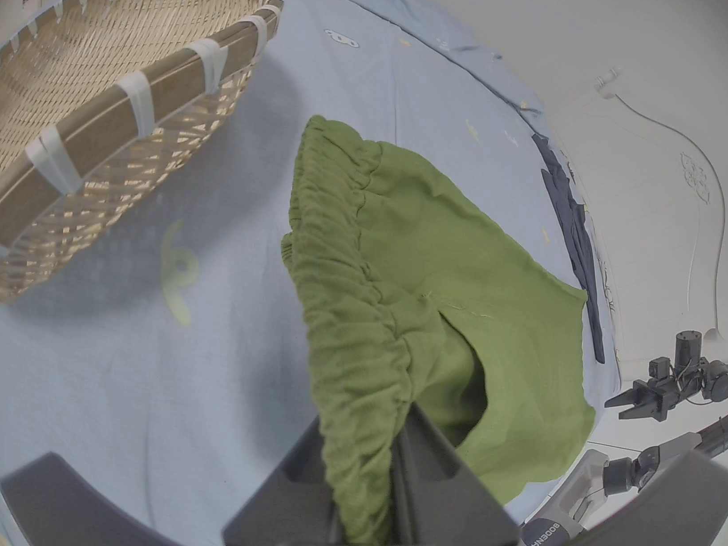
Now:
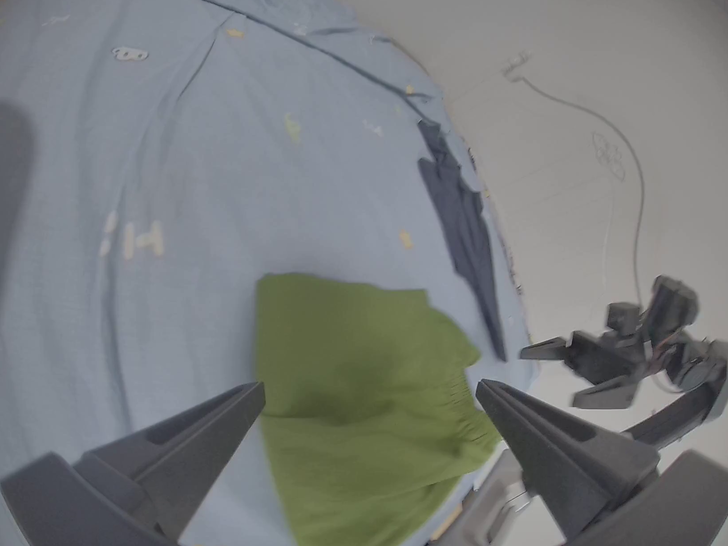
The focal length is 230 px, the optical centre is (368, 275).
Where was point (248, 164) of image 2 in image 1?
[462, 154]
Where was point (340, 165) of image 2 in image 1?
[504, 167]
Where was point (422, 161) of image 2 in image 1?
[542, 171]
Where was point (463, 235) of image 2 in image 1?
[576, 241]
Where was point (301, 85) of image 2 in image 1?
[463, 96]
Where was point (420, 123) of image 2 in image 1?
[534, 137]
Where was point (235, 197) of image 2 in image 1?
[463, 176]
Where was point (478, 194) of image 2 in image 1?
[581, 207]
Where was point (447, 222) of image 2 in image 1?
[565, 228]
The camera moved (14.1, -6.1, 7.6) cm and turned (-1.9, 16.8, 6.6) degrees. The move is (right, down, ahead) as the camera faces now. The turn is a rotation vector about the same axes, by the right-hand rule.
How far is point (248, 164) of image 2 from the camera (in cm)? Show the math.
Same point in image 1: (462, 154)
Lens distortion: too large to triangulate
Depth ≈ 20.1 cm
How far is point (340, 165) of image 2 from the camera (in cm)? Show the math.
Same point in image 1: (504, 167)
Lens distortion: too large to triangulate
Depth ≈ 30.0 cm
